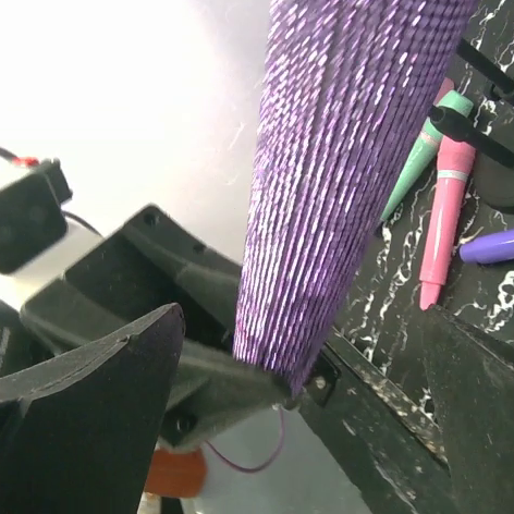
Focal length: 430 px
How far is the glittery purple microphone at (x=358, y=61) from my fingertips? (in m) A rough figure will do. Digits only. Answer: 0.08
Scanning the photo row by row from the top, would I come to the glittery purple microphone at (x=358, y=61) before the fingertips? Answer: yes
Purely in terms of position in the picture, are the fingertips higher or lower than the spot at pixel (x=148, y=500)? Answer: higher
